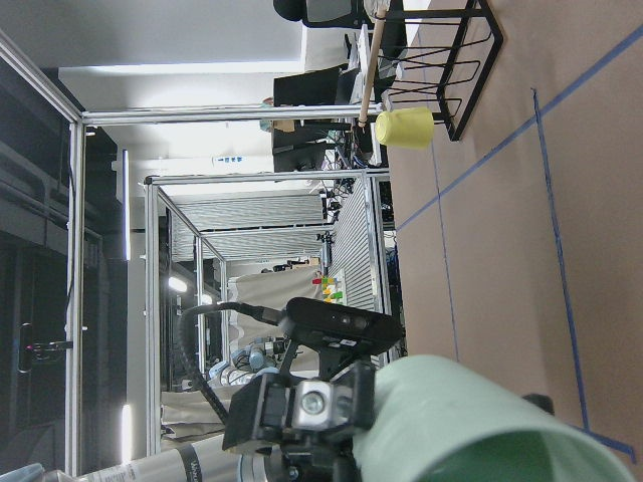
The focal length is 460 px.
> I want to know how far the spot at (407, 194) is from the camera. (in inches) Reply in plain English.
It's roughly 49.5 inches from the lens.
> Estimate how far the spot at (374, 269) lies from the spot at (407, 194) in the physical scene. (in inches) Reply in plain English.
~33.0 inches
> Along the viewing direction, how far away is the spot at (558, 326)? (in inches) Reply in plain English.
Roughly 23.6 inches from the viewpoint.
> Find the depth of the spot at (475, 392). (in inches) Reply in plain English.
It's 6.4 inches away.
